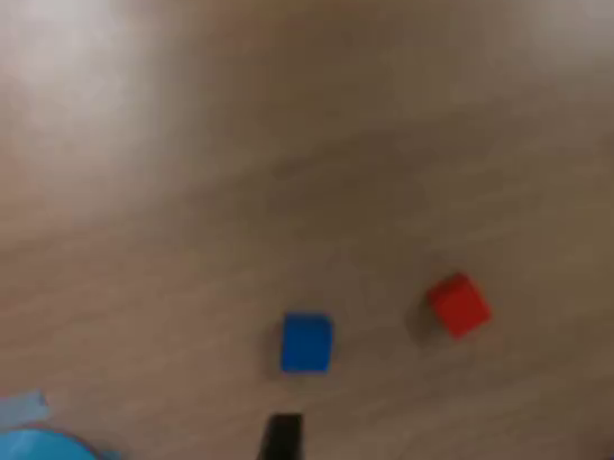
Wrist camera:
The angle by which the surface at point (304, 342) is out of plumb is 83°.
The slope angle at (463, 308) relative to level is 6°.
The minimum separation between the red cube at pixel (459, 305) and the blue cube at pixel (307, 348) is 56 mm.
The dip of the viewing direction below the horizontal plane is 82°.
